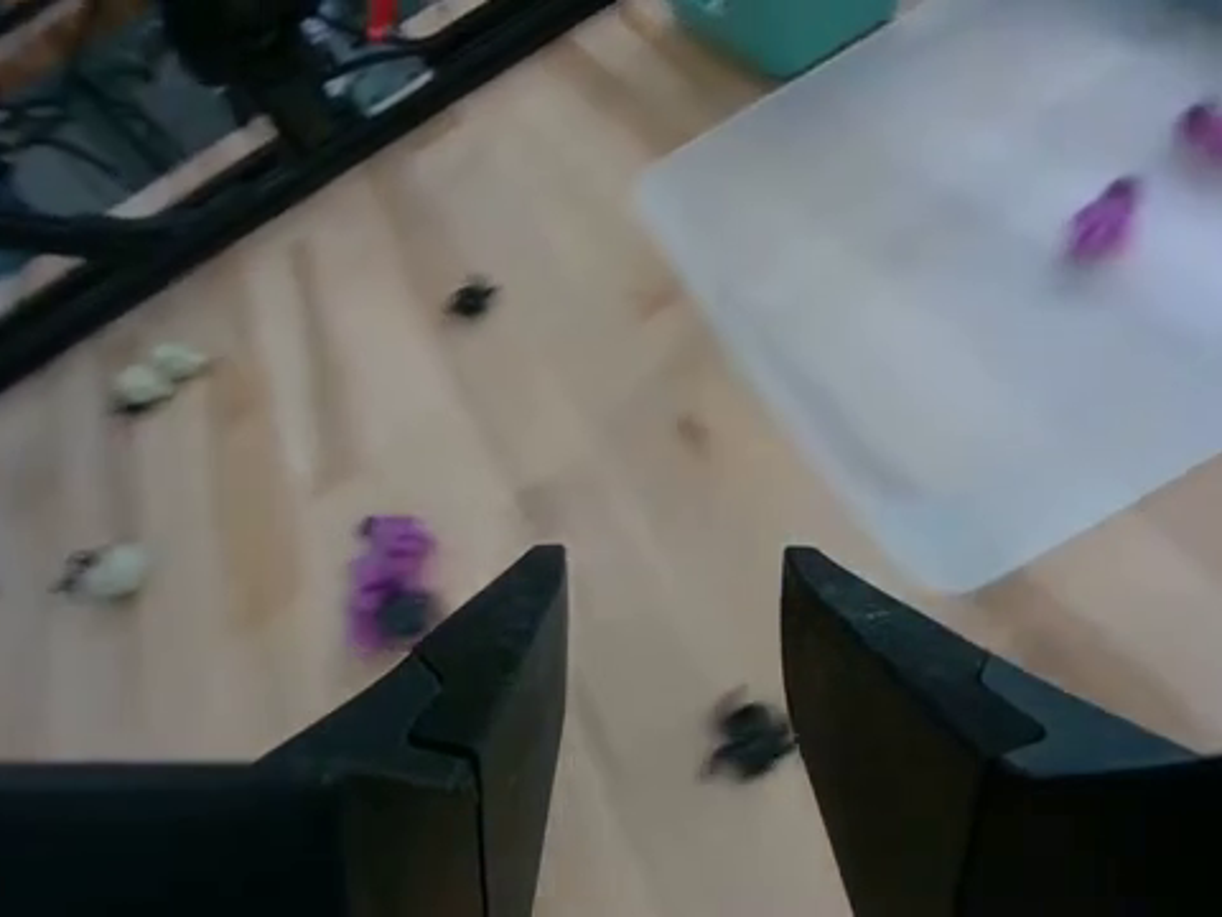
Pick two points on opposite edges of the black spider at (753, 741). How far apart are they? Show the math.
Physical size ≈ 2.2 cm
Edges: (746, 780), (761, 703)
Size in the image = √((761 − 746)² + (780 − 703)²) = 78 px
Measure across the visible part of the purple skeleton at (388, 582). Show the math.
Physical size ≈ 2.7 cm
Edges: (352, 582), (423, 582)
Size in the image = 423 − 352 = 71 px
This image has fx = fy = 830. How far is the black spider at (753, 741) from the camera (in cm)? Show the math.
Depth = focal length × physical size ÷ size in the image = 830 × 2.2 ÷ 78 = 23.4 cm
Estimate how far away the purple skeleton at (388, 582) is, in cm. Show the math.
Depth = focal length × physical size ÷ size in the image = 830 × 2.7 ÷ 71 = 31.6 cm
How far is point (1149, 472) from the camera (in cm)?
24.2
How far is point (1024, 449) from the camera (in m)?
0.262
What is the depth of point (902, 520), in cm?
26.4
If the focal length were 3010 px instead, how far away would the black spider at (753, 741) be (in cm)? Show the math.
Depth = focal length × physical size ÷ size in the image = 3010 × 2.2 ÷ 78 = 84.9 cm
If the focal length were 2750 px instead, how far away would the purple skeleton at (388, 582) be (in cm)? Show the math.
Depth = focal length × physical size ÷ size in the image = 2750 × 2.7 ÷ 71 = 104.6 cm
